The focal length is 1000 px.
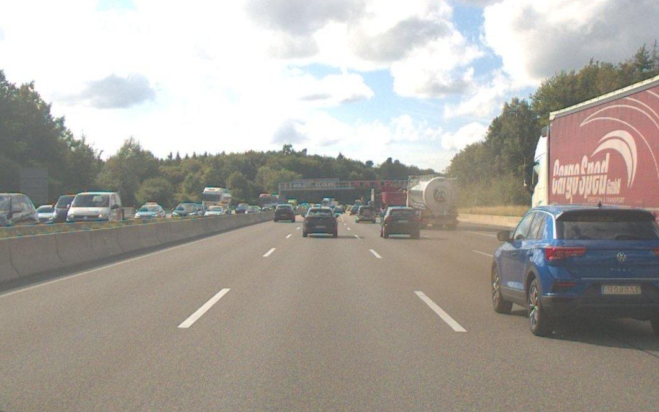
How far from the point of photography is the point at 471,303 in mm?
15661

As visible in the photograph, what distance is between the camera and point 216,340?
1136cm

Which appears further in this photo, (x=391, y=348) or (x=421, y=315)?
(x=421, y=315)

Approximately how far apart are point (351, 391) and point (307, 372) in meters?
1.08

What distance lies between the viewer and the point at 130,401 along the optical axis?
780 centimetres

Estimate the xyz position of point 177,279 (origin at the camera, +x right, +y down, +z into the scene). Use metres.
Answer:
(-3.07, 1.42, 20.31)

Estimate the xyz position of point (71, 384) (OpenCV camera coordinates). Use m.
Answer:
(-2.21, 1.45, 8.63)

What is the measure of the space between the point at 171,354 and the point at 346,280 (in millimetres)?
10352

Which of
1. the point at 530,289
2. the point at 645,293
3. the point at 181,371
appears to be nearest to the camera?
the point at 181,371

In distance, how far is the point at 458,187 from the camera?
219ft

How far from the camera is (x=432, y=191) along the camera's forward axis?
6683cm

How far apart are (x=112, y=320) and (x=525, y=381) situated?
641 cm

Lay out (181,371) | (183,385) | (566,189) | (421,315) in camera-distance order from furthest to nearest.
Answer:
(566,189), (421,315), (181,371), (183,385)

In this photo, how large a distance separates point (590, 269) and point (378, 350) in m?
2.35

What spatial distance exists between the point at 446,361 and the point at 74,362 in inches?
143

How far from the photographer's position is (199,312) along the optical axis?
14.3 meters

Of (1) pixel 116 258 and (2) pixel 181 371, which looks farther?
(1) pixel 116 258

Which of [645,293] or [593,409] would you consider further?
[645,293]

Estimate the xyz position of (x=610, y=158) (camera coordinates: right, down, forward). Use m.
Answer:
(6.39, -1.03, 22.70)

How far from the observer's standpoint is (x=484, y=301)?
1628 centimetres

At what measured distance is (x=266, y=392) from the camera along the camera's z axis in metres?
8.25

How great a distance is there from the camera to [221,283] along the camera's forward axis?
19.6 meters

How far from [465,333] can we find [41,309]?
20.6 feet
